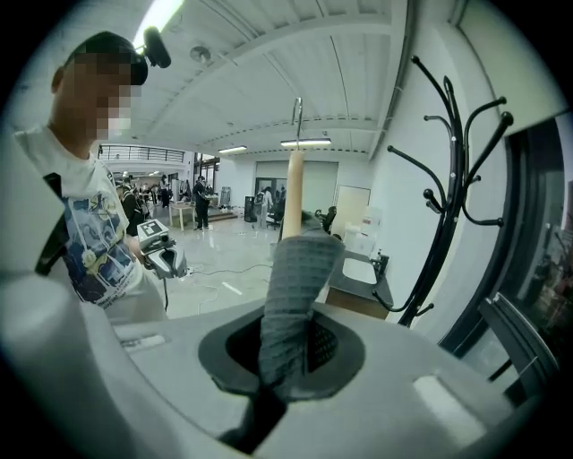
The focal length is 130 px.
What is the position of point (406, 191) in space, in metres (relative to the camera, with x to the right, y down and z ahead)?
(1.061, -0.336, 0.949)

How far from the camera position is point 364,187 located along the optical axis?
3502 millimetres

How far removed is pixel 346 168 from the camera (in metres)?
3.666

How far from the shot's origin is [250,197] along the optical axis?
16.322 feet

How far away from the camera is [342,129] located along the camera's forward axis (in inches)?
85.83

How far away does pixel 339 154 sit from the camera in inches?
145.51

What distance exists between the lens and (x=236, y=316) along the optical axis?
67 mm

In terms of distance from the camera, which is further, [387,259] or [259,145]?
[259,145]

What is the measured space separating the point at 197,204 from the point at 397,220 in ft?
13.540

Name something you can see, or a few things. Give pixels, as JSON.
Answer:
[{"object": "grey cloth", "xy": [291, 278]}]

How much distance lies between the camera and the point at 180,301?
1260mm

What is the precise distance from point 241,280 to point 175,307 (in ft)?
3.140

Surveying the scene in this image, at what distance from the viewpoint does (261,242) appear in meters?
3.407

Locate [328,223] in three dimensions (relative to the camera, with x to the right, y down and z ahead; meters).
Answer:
(1.022, -0.138, 3.320)

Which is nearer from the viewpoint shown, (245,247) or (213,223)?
(245,247)

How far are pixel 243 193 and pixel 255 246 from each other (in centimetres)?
283.6

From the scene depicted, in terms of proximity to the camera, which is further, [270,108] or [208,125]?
[208,125]

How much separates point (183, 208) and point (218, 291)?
3080 mm
